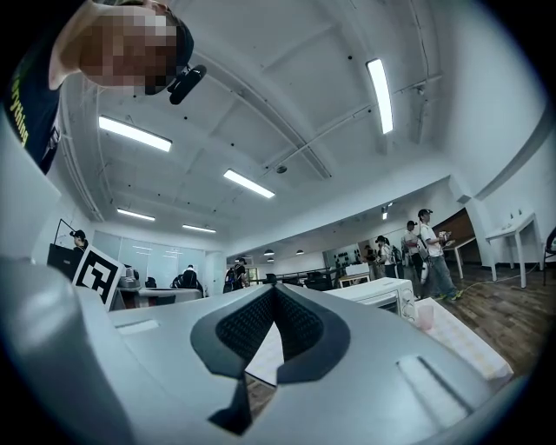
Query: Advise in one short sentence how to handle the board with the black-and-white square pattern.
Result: Hold it by its edges so the pattern stays clean and uncovered.
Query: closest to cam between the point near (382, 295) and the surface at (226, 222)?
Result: the point near (382, 295)
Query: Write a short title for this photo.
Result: Gripper's view of a busy workspace
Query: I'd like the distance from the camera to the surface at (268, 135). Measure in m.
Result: 2.28 m
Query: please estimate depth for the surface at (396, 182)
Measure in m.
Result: 2.24 m
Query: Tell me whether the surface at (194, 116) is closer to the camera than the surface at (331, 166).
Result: yes
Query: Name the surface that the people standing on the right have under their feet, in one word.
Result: Floor
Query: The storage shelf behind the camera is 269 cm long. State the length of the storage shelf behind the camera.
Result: 269 cm
